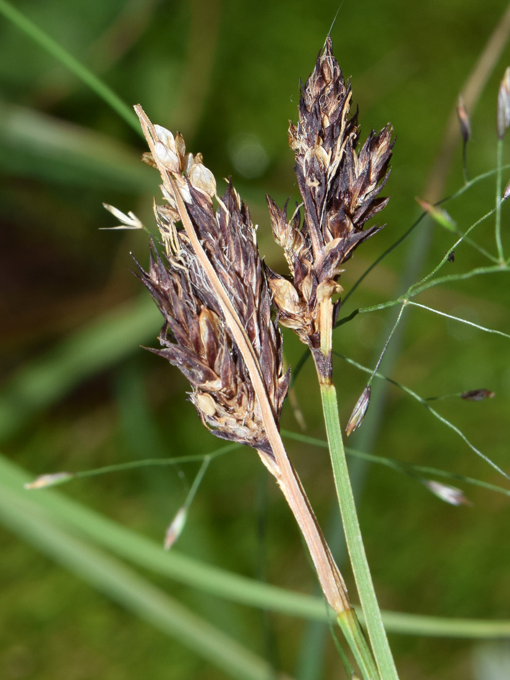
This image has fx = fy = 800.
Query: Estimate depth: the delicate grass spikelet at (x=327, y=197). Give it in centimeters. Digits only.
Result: 5.5
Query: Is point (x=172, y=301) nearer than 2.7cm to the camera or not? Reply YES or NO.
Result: NO.
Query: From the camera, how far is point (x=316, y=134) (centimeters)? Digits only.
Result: 5.5
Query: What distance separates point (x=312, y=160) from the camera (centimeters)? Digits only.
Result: 5.5
